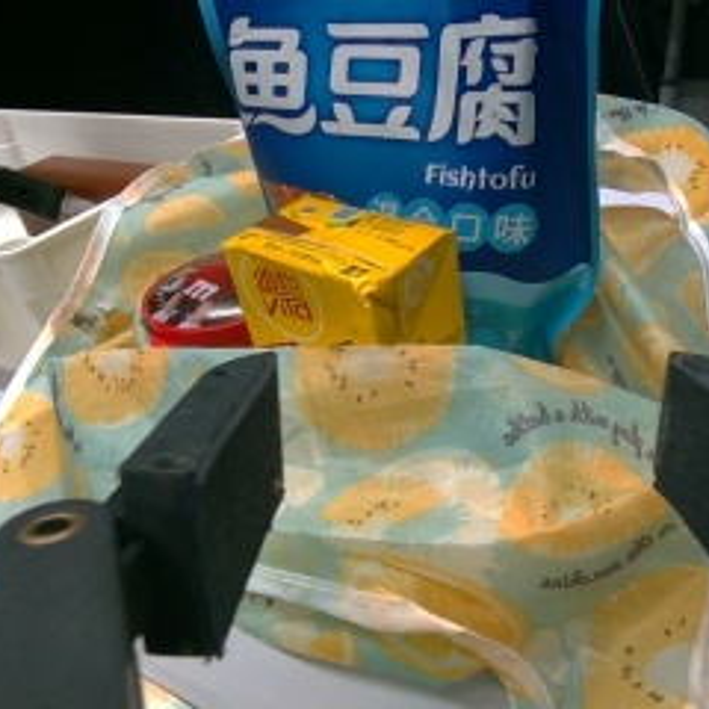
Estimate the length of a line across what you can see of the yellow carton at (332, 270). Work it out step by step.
True span ≈ 7.2 cm
Edges: (232, 274), (456, 267)
Span in the image = sqrt((456 - 232)^2 + (274 - 267)^2) = 224 px
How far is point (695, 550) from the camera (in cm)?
15.2
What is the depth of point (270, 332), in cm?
21.3
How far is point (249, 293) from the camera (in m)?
0.21
